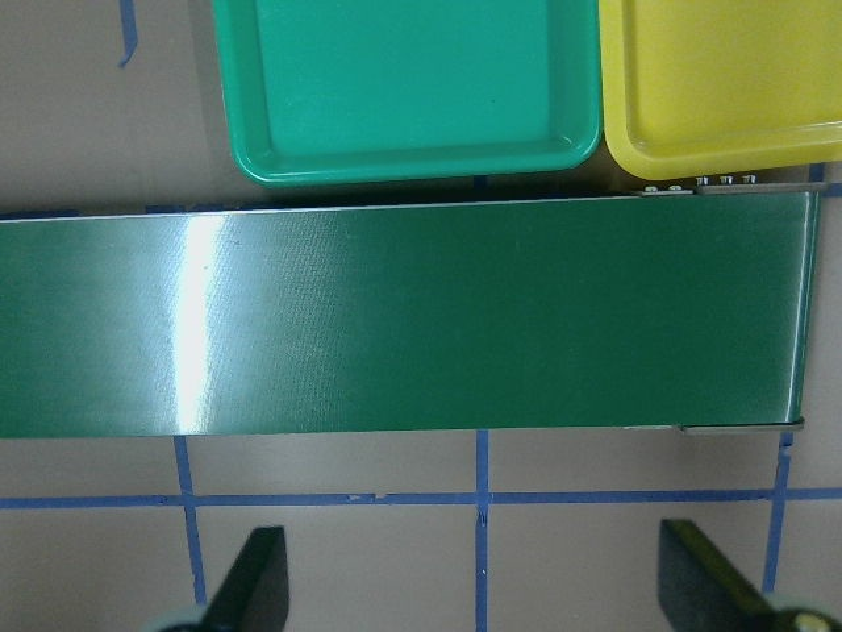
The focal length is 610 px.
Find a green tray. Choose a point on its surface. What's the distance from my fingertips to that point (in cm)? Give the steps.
Where the fingertips would meet: pixel (468, 536), depth ≈ 16.0 cm
Green tray: pixel (349, 91), depth ≈ 42.8 cm
Forward = object depth - fingertip depth = 42.8 - 16.0 = 26.8 cm
Right of the fingertips ≈ -6.4 cm
Down from the fingertips ≈ -21.4 cm
Distance = √(forward² + right² + down²) = √(26.8² + (-6.4)² + (-21.4)²) = 34.9 cm
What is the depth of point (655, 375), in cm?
39.8
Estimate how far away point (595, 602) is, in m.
0.520
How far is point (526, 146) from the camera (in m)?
0.425
